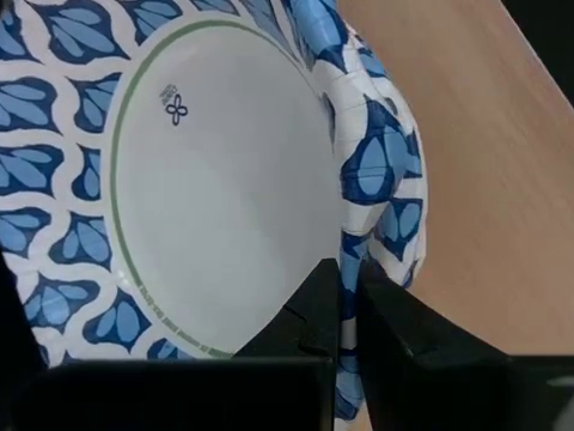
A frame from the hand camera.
Depth estimate for pixel column 348, row 269, please. Use centimetres. Leave out the unit.
9.3
how far away is pixel column 561, row 219 from the camera in this shot
Use centimetres. Leave out the unit.
15.4
Is pixel column 456, row 96 or is pixel column 356, row 126 the farther one from the camera?
pixel column 456, row 96
So which is further, pixel column 512, row 212 or pixel column 372, row 126?
pixel column 512, row 212
How far is pixel column 512, row 212 to pixel column 348, row 269 in centimetres? Leave out the unit.
11.0
